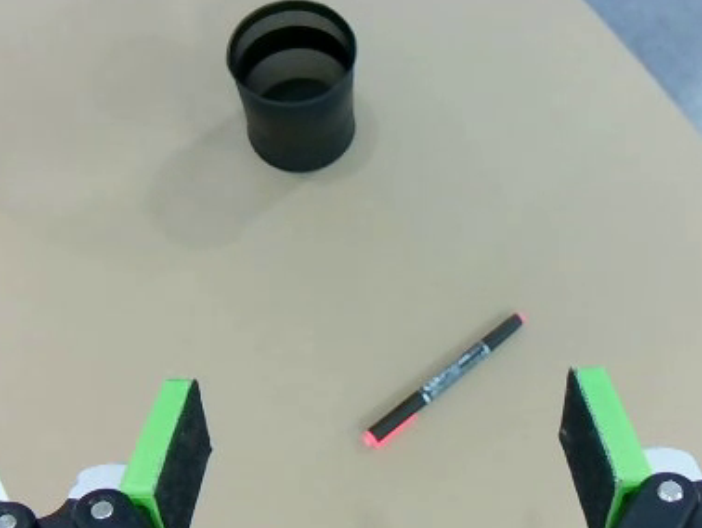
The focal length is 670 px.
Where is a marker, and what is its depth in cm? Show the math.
Location: (446, 378)
Opposite edges: (366, 442), (520, 320)
Span in the image = sqrt((520 - 366)^2 + (442 - 320)^2) = 196 px
Actual span ≈ 13.2 cm
Distance from the camera = focal length * actual span / span in the image = 670 * 13.2 / 196 = 45.1 cm
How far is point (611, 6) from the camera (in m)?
1.78
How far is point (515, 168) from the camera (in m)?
0.50
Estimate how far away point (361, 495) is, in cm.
40.7
